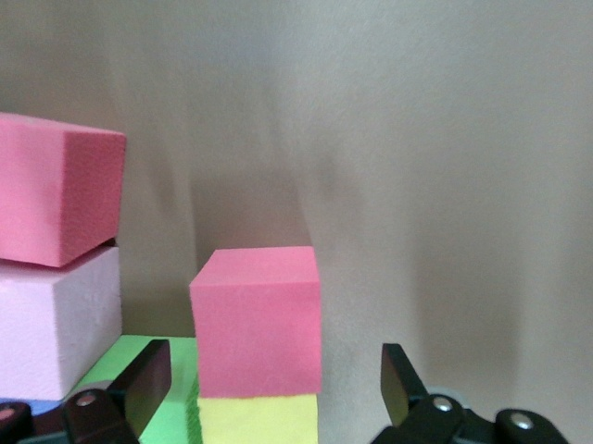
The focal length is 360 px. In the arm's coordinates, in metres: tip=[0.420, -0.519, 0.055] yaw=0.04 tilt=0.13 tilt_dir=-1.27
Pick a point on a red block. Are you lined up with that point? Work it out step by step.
Red block: at (258, 318)
Going straight down, the gripper lands at: (277, 355)
Error right in the picture ≈ -0.007 m
Error up in the picture ≈ 0.019 m
Picture right, in the arm's axes = (cos(yaw), sin(yaw)) = (cos(0.04), sin(0.04)) = (0.999, 0.040)
Picture up, in the arm's axes = (-sin(yaw), cos(yaw)) = (-0.040, 0.999)
Move = error right * picture right + error up * picture up = -0.007 * (0.999, 0.040) + 0.019 * (-0.040, 0.999) = (-0.008, 0.019) m
Target = tip + move = (0.420, -0.519) + (-0.008, 0.019) = (0.412, -0.500) m
Length of the move = sqrt((-0.008)^2 + 0.019^2) = 0.021 m
Lined up (within 0.02 m)? 0.021 >= 0.02, so no
